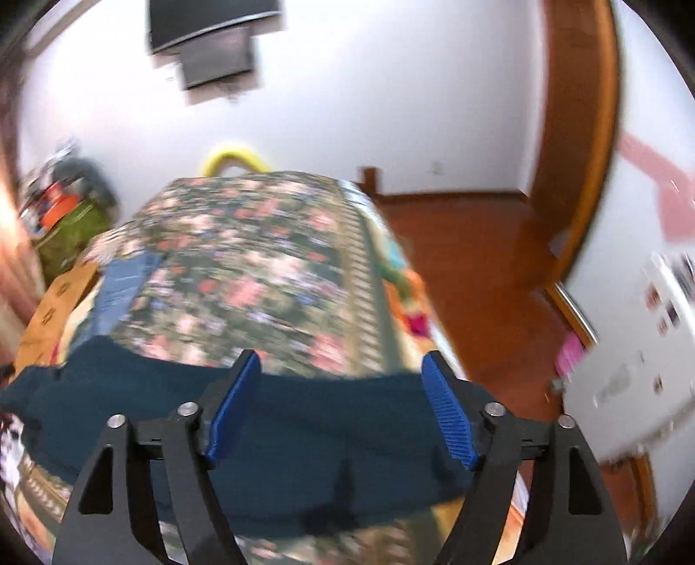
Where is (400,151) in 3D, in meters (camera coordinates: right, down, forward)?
(0.376, -0.843, 1.466)

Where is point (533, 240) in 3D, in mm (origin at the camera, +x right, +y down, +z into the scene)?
(1206, -300, 1332)

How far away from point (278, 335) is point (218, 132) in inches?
55.33

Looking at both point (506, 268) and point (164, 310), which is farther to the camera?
point (506, 268)

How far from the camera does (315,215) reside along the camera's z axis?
53.5 cm

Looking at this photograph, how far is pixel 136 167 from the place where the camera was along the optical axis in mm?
1192

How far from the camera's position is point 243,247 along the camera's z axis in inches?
18.67

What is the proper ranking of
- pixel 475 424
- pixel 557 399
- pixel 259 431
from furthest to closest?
pixel 557 399 > pixel 259 431 > pixel 475 424

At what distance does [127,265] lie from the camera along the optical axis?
1.865 feet

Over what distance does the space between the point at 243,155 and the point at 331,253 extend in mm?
1222

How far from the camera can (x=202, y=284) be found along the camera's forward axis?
421 mm

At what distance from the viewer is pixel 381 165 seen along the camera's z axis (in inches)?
60.10

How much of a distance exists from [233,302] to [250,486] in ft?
0.893

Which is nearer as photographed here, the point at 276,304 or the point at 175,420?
the point at 175,420

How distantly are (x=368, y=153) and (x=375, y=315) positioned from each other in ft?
4.529

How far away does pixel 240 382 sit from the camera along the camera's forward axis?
89mm

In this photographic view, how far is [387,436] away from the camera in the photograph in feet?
0.816

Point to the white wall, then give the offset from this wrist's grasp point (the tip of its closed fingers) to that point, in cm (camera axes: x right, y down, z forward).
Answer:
(347, 108), offset (4.4, -103.2, 112.0)
